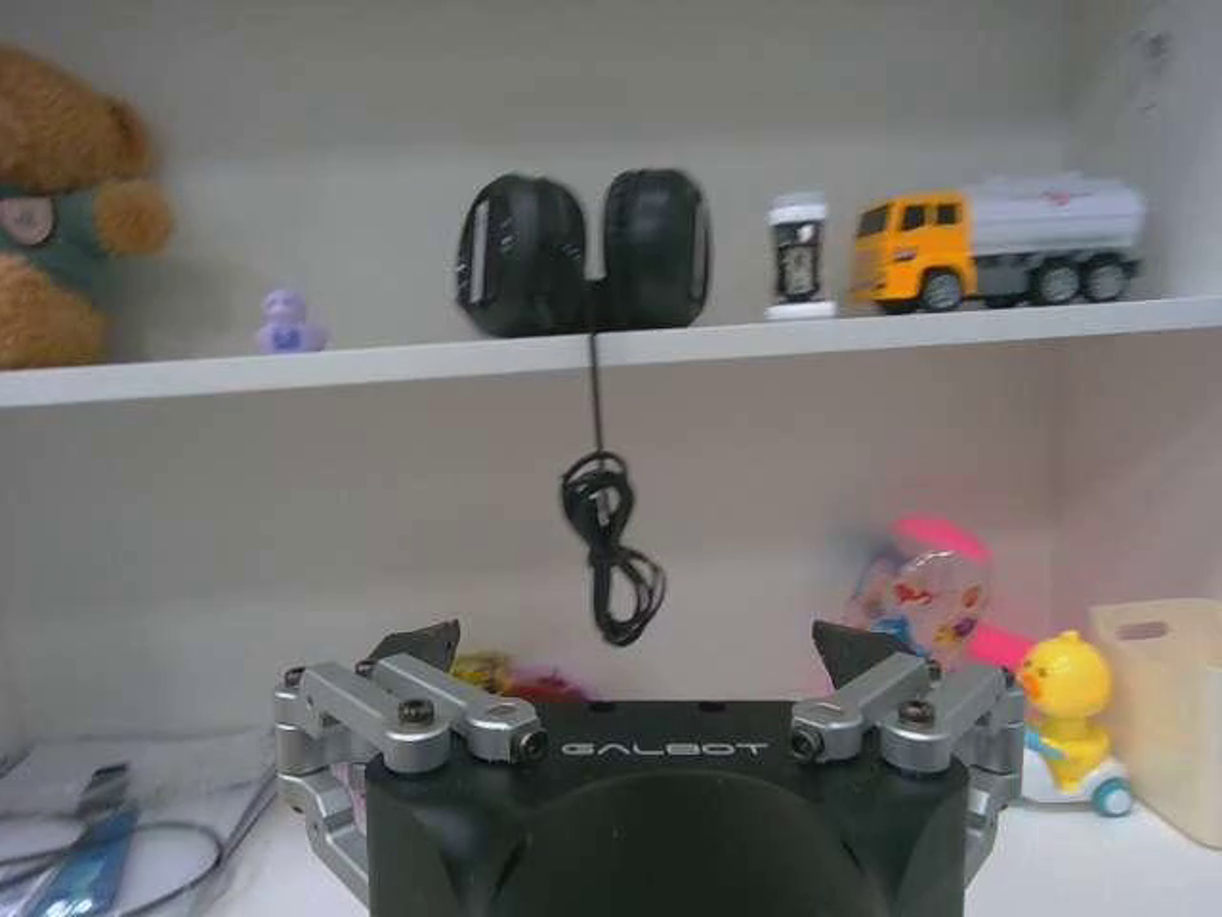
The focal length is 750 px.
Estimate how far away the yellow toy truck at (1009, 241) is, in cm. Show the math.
Real span ≈ 21.1 cm
Opposite edges: (856, 250), (1138, 235)
Span in the image = √((1138 − 856)² + (250 − 235)²) = 282 px
Depth = focal length × real span / span in the image = 750 × 21.1 / 282 = 56.1 cm
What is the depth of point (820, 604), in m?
0.703
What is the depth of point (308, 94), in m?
0.599
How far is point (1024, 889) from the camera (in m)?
0.451
